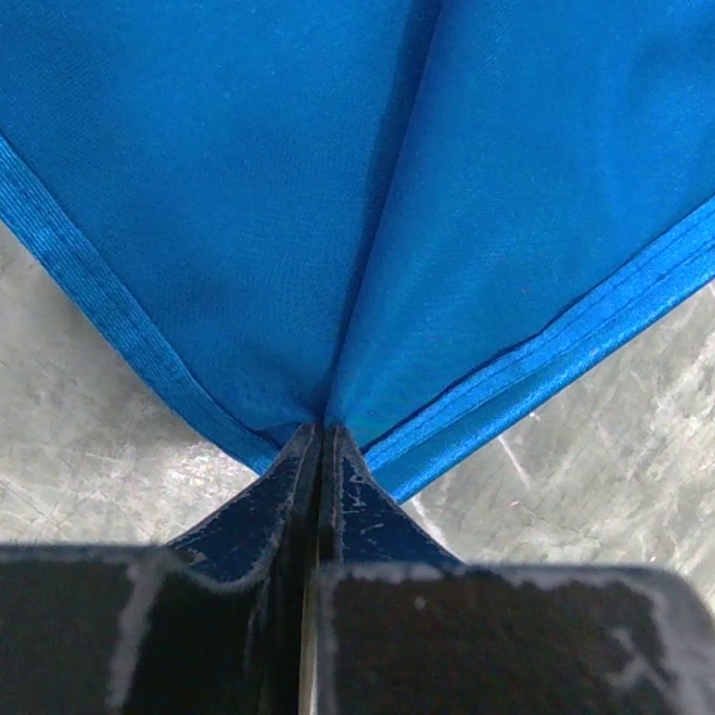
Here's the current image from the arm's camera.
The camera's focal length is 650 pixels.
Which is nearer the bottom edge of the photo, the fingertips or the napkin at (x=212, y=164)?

the fingertips

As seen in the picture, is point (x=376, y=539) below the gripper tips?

yes

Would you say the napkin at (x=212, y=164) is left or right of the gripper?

left

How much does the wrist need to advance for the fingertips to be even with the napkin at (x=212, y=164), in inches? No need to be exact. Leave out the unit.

1

